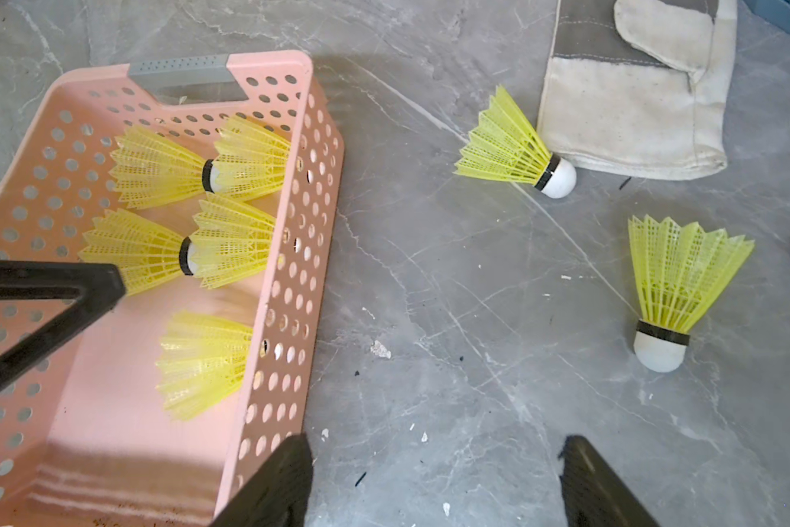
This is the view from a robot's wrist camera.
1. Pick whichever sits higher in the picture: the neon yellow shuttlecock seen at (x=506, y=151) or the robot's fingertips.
The neon yellow shuttlecock seen at (x=506, y=151).
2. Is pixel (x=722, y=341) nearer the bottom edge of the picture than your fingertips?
No.
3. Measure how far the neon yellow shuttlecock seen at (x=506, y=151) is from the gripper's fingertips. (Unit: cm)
20.3 cm.
